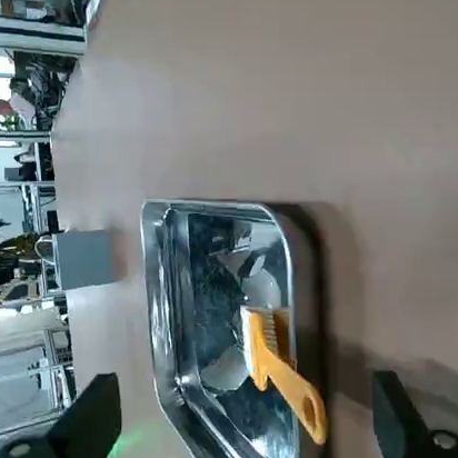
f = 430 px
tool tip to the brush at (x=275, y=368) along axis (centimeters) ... 5.4
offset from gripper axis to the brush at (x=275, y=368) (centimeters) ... 0.9 right, then 2.4 down
